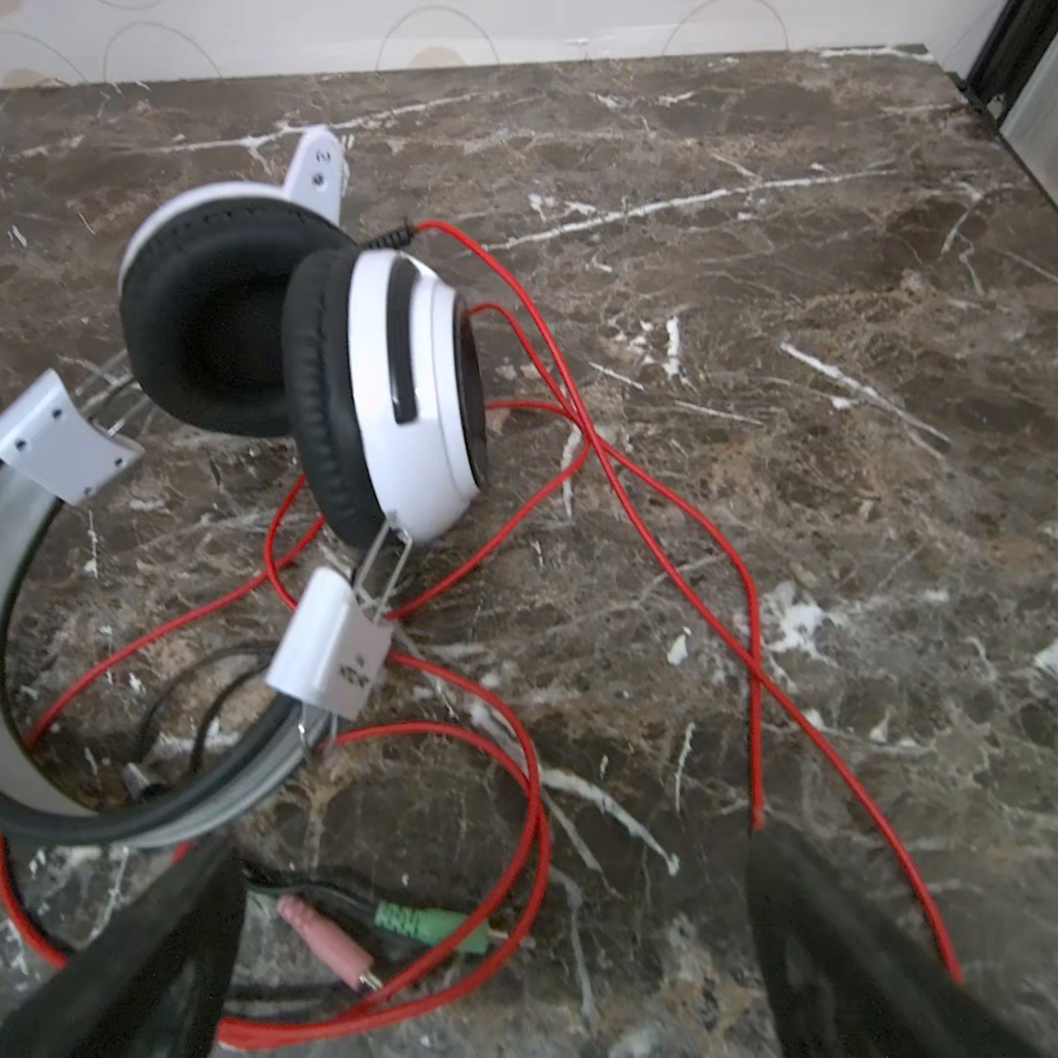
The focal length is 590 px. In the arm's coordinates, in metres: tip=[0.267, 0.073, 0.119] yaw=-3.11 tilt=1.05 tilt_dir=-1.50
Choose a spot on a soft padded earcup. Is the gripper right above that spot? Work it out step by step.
Soft padded earcup: at (213, 266)
Where the gripper would land: (514, 898)
Error right in the picture ≈ -0.097 m
Error up in the picture ≈ 0.174 m
Picture right, in the arm's axes = (cos(yaw), sin(yaw)) = (cos(-3.11), sin(-3.11)) = (-1.000, -0.032)
Picture up, in the arm's axes = (-sin(yaw), cos(yaw)) = (0.032, -1.000)
Move = error right × picture right + error up × picture up = -0.097 × (-1.000, -0.032) + 0.174 × (0.032, -1.000) = (0.103, -0.171) m
Goal = tip + move = (0.267, 0.073) + (0.103, -0.171) = (0.370, -0.098) m
Distance to move = √(0.103² + (-0.171)²) = 0.200 m
Lined up (within 0.02 m)? 0.200 ≥ 0.02, so no
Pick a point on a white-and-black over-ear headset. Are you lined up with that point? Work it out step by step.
White-and-black over-ear headset: at (308, 336)
Where the gripper would land: (514, 898)
Error right in the picture ≈ -0.055 m
Error up in the picture ≈ 0.131 m
Picture right, in the arm's axes = (cos(yaw), sin(yaw)) = (cos(-3.11), sin(-3.11)) = (-1.000, -0.032)
Picture up, in the arm's axes = (-sin(yaw), cos(yaw)) = (0.032, -1.000)
Move = error right × picture right + error up × picture up = -0.055 × (-1.000, -0.032) + 0.131 × (0.032, -1.000) = (0.059, -0.129) m
Goal = tip + move = (0.267, 0.073) + (0.059, -0.129) = (0.326, -0.056) m
Distance to move = √(0.059² + (-0.129)²) = 0.142 m
Lined up (within 0.02 m)? 0.142 ≥ 0.02, so no
